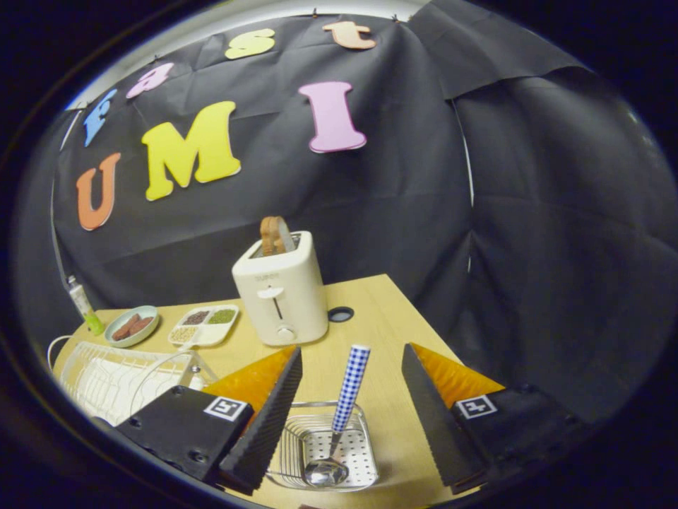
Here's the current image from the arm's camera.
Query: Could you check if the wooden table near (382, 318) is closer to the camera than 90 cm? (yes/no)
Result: yes
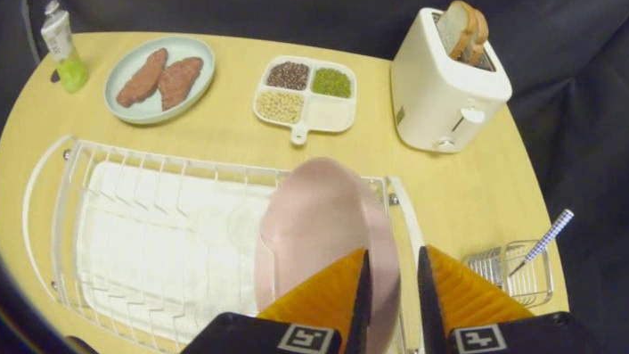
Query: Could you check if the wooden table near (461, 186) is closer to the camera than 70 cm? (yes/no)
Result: yes
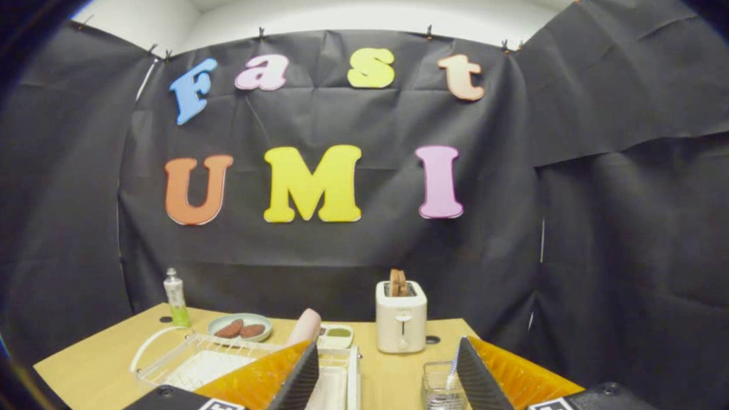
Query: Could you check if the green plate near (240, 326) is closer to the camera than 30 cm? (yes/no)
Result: no
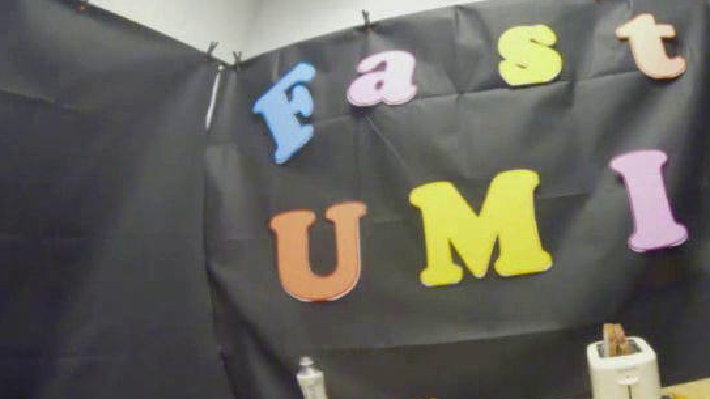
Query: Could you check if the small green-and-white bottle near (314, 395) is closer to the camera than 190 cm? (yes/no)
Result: yes
